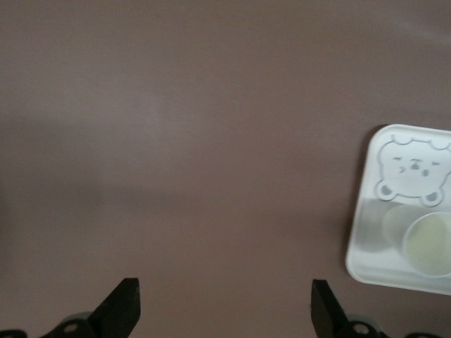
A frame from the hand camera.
[request] What's the distance from the claw tips to the tray @ (446, 184), in cm?
[reply] Measured at the fingertips, my distance to the tray @ (446, 184) is 37.0 centimetres.
[request] What is the lateral distance, with direction, from the gripper tips to the cup @ (434, 241), in cm?
[reply] Seen from the wrist camera, the cup @ (434, 241) is offset from the fingertips by 22.2 centimetres right.
[request] How far must you still advance to be level with the cup @ (434, 241), in cm?
[reply] The approach depth from the fingertips to the cup @ (434, 241) is about 15.7 centimetres.
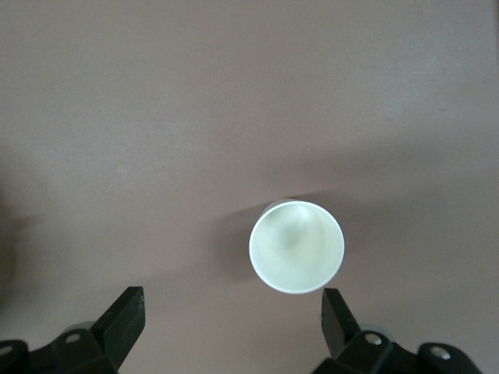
[request] What's the distance from the claw tips to the cup @ (297, 243), in cm?
[reply] Measured at the fingertips, my distance to the cup @ (297, 243) is 17.3 centimetres.
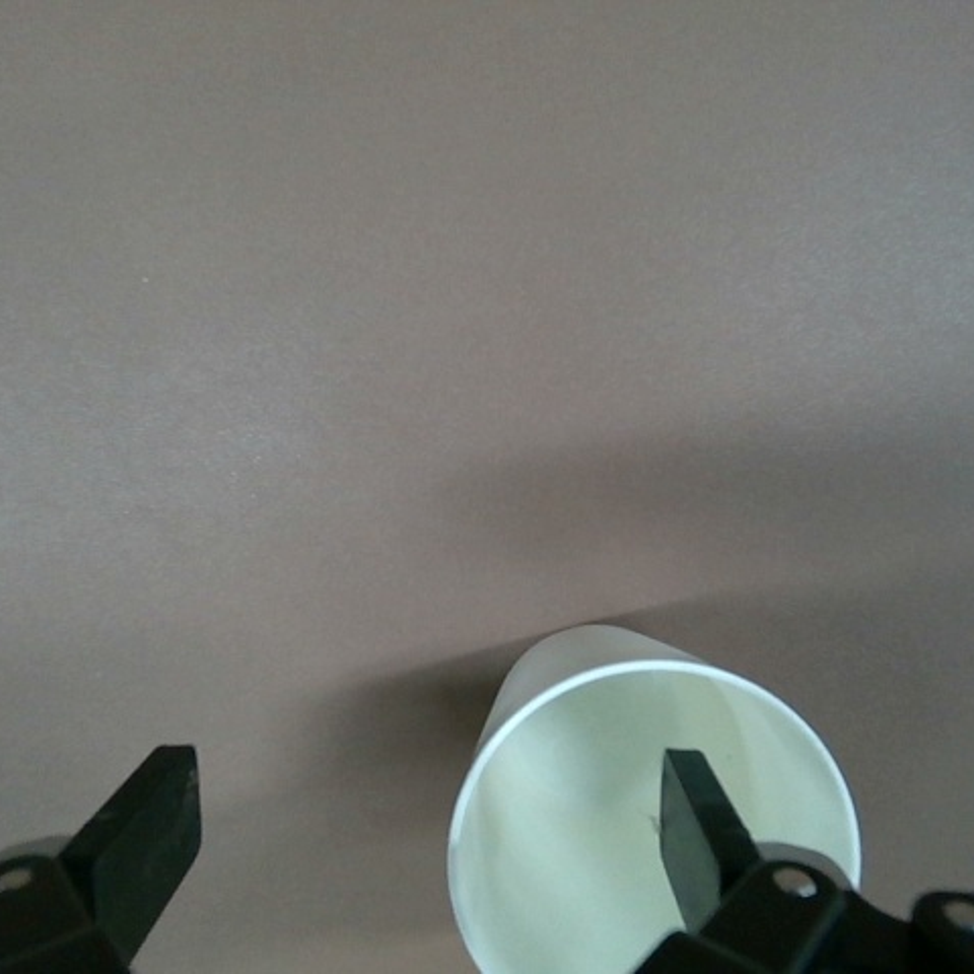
[request] What's the distance from the claw tips to the cup @ (597, 883), in cm?
[reply] Measured at the fingertips, my distance to the cup @ (597, 883) is 6.8 centimetres.
